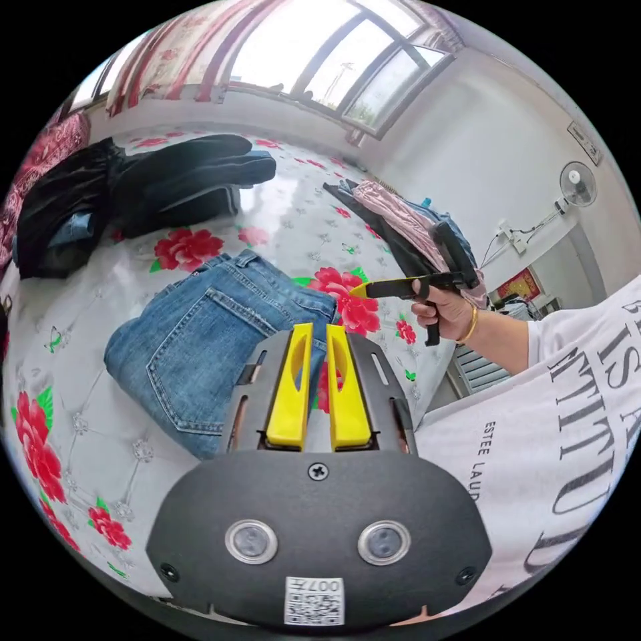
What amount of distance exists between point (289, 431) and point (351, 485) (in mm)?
30

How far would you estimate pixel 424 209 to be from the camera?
743 mm

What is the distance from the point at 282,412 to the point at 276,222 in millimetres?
444

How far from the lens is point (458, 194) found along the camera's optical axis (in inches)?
45.78

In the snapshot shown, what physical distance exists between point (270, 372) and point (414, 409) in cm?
32.0

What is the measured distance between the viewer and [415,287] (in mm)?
226

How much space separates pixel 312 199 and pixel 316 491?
0.710 meters

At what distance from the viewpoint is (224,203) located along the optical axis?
313 millimetres

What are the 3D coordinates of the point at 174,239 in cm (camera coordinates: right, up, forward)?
(-27.1, 15.7, 25.7)

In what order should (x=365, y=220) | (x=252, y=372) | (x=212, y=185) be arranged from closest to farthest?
(x=252, y=372) → (x=212, y=185) → (x=365, y=220)

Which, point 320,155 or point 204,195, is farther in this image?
point 320,155

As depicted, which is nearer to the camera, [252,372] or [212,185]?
[252,372]

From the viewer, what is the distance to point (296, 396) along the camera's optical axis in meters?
0.075

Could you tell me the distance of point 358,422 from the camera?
0.066 m

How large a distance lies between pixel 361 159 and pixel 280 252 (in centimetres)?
214.2

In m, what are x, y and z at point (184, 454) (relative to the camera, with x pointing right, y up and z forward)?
(-0.147, -0.136, 0.137)

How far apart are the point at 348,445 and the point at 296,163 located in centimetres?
119.6

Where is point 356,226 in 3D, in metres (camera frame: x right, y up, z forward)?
(0.117, 0.346, 0.594)

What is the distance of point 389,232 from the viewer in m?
0.679

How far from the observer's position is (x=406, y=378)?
0.333m

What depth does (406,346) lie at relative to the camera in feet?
1.256

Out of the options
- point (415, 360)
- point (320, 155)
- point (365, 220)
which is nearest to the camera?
point (415, 360)
